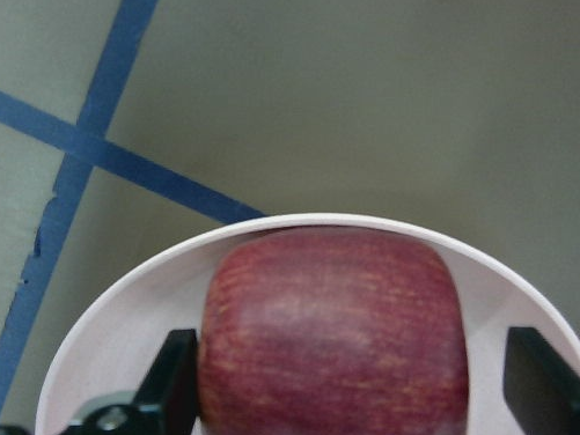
| the spot at pixel <571, 206> z distance from camera | 0.179 m. |
| the spot at pixel <311, 334>-the spot at pixel <538, 300> closer to camera | The spot at pixel <311, 334>. |
| Distance (the spot at pixel <311, 334>, the spot at pixel <241, 23>) | 0.097 m. |
| depth at the spot at pixel <241, 23> | 0.164 m. |
| real distance the spot at pixel <541, 23> to the spot at pixel <538, 300> | 0.084 m. |
| the spot at pixel <343, 72> to the spot at pixel <397, 137> dist | 0.027 m. |
